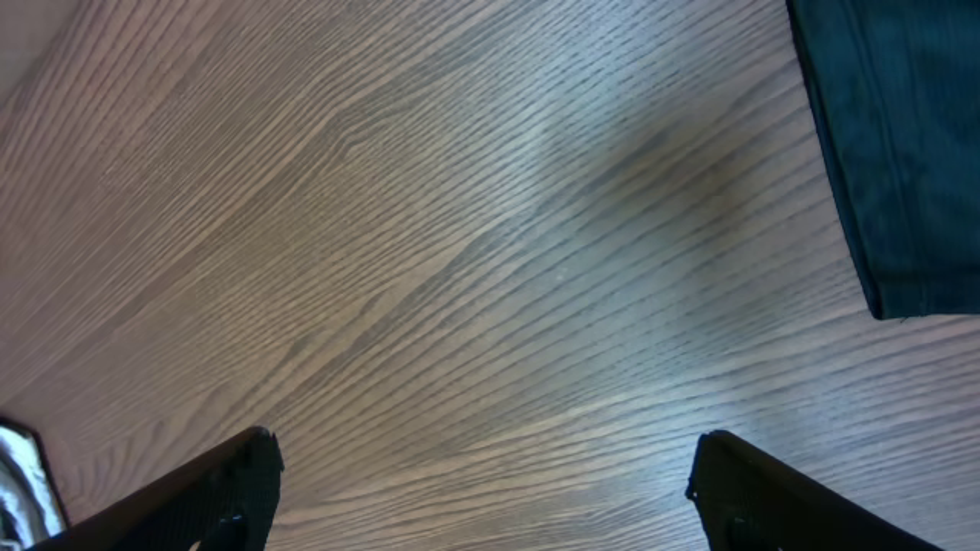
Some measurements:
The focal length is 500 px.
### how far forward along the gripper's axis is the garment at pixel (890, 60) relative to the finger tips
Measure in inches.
5.8 inches

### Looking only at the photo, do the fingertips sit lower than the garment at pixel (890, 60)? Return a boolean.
true

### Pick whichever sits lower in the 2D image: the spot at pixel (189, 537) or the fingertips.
the spot at pixel (189, 537)

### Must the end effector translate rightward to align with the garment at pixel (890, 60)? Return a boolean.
true

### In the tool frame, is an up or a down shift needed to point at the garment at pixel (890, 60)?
up

